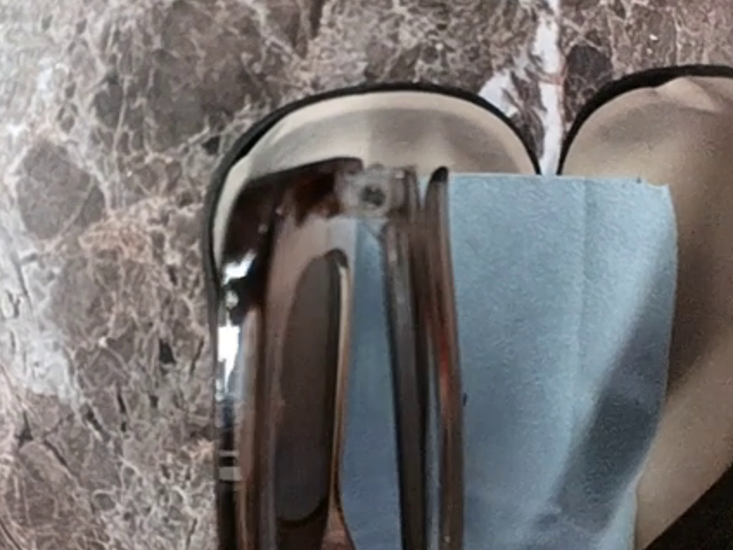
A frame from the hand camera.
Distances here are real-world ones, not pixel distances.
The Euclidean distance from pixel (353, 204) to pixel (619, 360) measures 51mm.
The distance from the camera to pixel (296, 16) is 99mm.
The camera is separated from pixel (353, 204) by 96mm.
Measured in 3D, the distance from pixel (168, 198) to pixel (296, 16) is 40mm.
